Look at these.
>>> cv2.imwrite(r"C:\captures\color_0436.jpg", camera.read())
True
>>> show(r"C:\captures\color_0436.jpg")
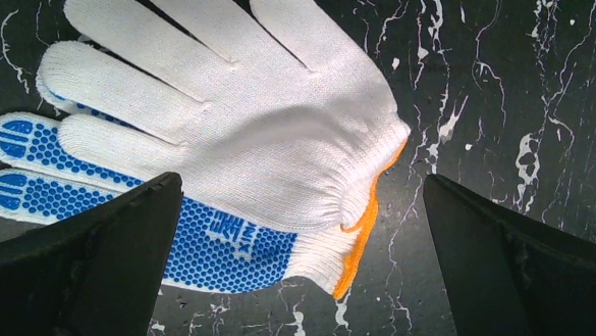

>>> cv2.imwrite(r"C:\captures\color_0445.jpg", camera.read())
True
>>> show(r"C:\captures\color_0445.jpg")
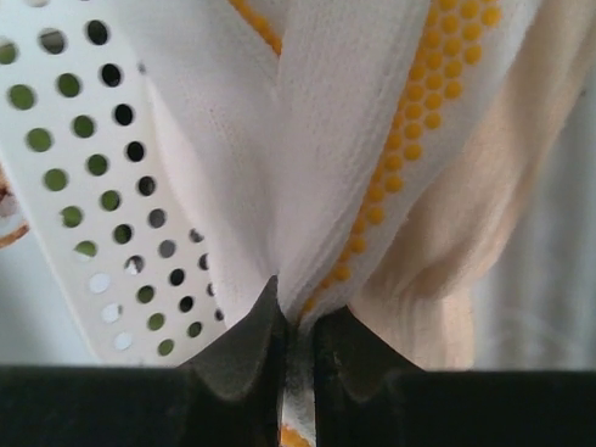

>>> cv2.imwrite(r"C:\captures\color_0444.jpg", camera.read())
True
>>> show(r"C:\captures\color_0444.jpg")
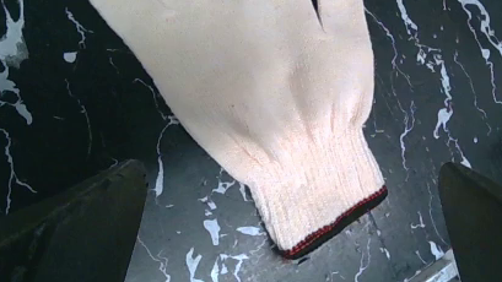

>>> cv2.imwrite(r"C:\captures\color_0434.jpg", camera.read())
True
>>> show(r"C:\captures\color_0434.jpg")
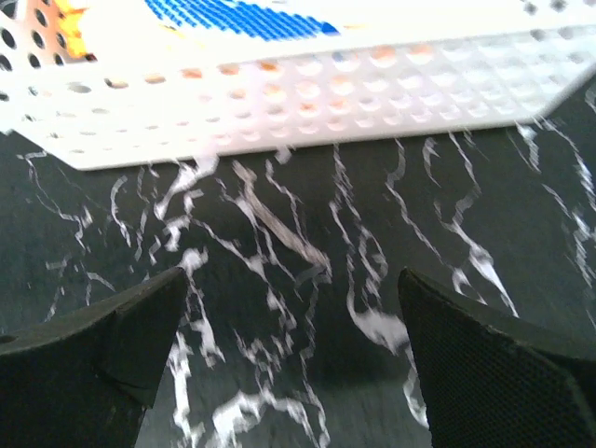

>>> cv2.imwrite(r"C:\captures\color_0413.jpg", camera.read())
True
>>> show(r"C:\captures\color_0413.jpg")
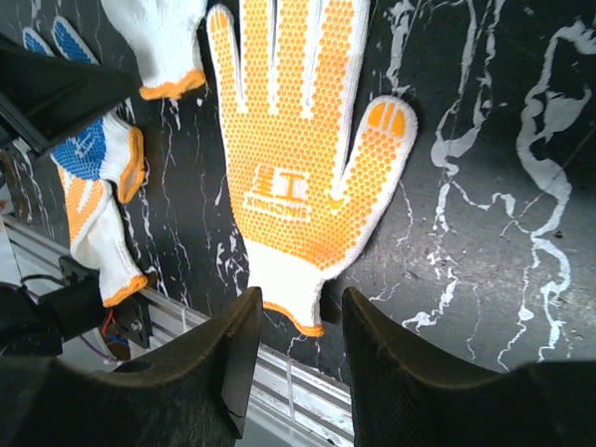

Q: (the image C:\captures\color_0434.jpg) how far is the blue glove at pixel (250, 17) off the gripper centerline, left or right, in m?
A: Probably 0.021 meters left.
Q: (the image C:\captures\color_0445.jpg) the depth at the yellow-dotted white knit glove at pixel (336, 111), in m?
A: The yellow-dotted white knit glove at pixel (336, 111) sits about 0.103 meters away.
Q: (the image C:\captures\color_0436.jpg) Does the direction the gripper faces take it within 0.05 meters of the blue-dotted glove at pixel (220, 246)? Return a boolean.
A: false
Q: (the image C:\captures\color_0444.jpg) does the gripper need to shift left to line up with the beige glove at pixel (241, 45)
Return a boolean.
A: true
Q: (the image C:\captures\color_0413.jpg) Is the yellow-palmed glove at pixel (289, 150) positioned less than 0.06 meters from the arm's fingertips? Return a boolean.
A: false
